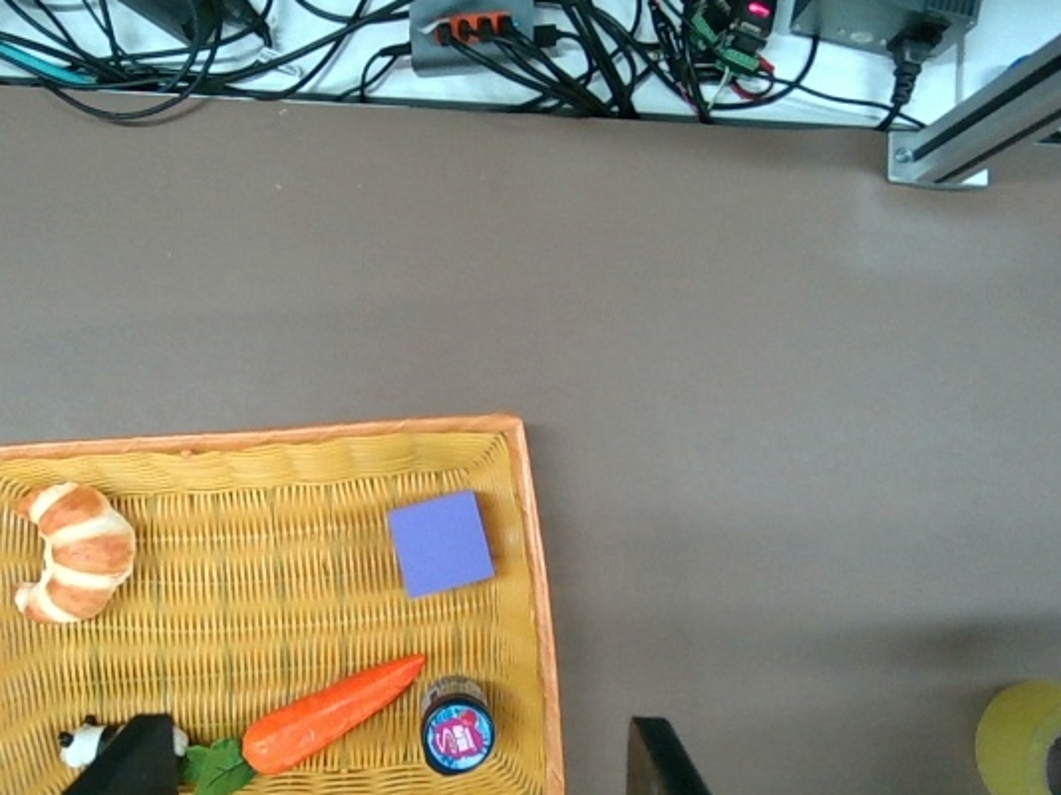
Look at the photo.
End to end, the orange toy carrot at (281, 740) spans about 5.4 in.
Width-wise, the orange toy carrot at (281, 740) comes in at 1.4 in.
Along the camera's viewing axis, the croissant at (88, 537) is 20.7 in out.
